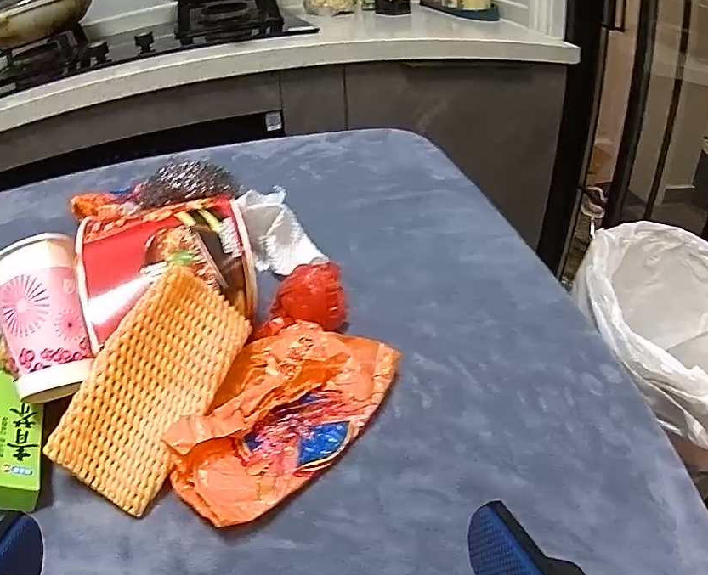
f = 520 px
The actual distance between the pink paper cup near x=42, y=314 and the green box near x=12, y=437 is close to 7.7 cm.
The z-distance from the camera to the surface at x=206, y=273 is 30.0 cm.
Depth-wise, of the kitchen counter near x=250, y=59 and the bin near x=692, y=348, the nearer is the bin.
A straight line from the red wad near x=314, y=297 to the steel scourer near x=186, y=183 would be 12.9 cm long.
